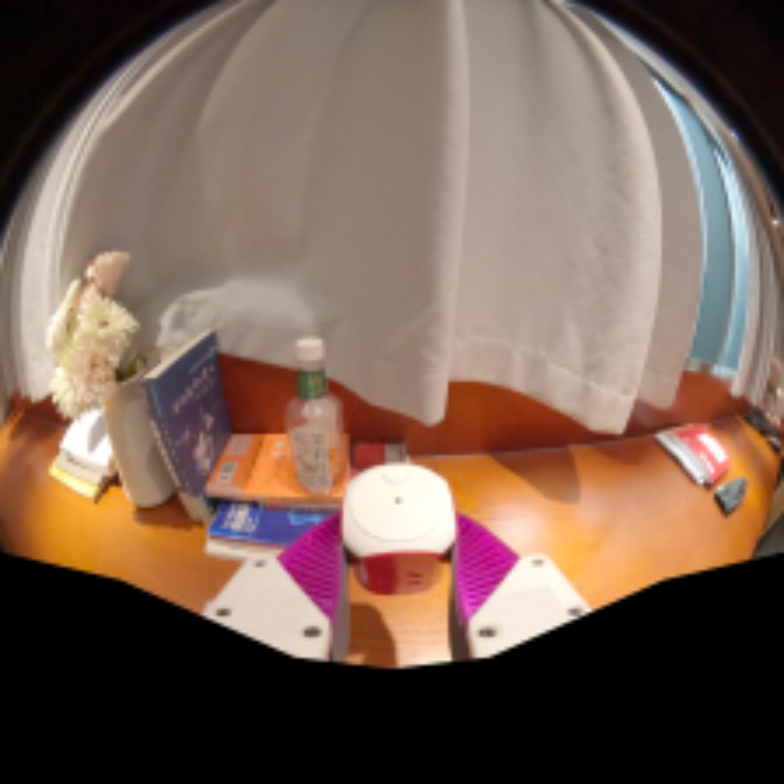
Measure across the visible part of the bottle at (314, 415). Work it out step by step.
Physical size: about 6.0 cm
Edges: (287, 418), (339, 414)
Size in pixels = sqrt((339 - 287)^2 + (418 - 414)^2) = 52 px
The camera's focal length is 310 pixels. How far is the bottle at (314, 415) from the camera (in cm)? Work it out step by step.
Depth = focal length * physical size / size in pixels = 310 * 6.0 / 52 = 35.8 cm
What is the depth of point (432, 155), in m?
0.238
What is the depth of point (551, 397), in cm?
40.4
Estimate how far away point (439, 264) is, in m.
0.276
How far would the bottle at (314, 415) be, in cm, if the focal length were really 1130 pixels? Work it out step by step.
Depth = focal length * physical size / size in pixels = 1130 * 6.0 / 52 = 130.4 cm
